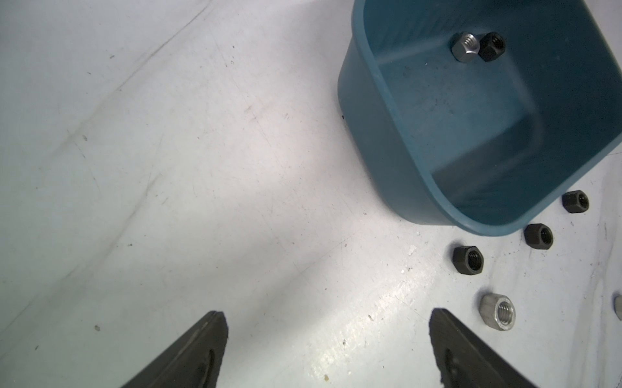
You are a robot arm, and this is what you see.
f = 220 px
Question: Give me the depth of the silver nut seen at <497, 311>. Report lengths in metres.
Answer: About 0.185 metres

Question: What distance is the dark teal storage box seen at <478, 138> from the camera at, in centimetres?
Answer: About 21.4 centimetres

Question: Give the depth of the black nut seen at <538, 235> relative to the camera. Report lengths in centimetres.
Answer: About 20.6 centimetres

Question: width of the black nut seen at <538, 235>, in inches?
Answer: About 1.0 inches

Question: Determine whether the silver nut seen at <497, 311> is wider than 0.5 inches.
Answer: Yes

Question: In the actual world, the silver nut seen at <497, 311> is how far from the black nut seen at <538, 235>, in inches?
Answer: About 3.3 inches

